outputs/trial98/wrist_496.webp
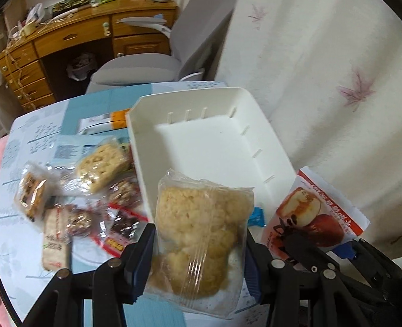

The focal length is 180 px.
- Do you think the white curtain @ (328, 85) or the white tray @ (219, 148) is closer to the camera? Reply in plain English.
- The nearer one is the white curtain.
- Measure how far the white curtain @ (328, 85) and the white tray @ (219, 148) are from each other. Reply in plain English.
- I'd say 9.9 inches.
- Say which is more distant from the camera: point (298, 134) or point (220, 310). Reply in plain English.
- Point (298, 134), by depth.
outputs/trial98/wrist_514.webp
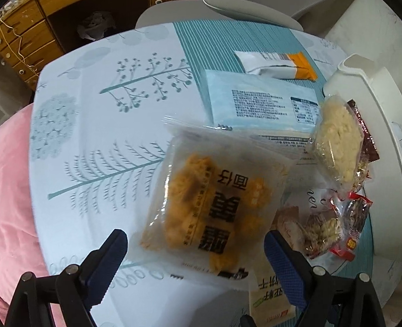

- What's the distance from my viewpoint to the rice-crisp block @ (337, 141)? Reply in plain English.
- I'd say 5.3 inches.
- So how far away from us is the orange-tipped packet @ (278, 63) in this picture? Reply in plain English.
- Maybe 7.6 inches.
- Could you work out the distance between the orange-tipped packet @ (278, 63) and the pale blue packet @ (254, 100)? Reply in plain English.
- They're about 3.5 inches apart.
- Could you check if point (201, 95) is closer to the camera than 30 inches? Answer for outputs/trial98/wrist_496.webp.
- Yes
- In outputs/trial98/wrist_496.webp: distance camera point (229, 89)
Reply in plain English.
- I'd say 14.0 inches.
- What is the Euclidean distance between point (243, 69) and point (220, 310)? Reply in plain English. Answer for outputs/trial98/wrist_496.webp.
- Around 18.3 inches.
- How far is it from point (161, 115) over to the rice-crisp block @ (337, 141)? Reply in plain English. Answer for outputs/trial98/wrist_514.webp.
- I'd say 6.8 inches.
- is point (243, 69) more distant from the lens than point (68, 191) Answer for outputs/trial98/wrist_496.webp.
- Yes
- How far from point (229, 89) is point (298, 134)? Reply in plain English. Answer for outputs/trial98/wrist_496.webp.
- 6.6 inches or so.
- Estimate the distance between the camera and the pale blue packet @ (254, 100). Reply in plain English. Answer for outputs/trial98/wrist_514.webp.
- 6.4 inches or so.
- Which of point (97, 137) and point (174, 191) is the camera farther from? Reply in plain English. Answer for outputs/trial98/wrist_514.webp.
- Point (97, 137) is deeper.
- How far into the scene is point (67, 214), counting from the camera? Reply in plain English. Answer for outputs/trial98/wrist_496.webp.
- Close to 9.6 inches.
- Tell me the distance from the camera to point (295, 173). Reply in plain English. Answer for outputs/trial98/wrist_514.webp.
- About 6.1 inches from the camera.
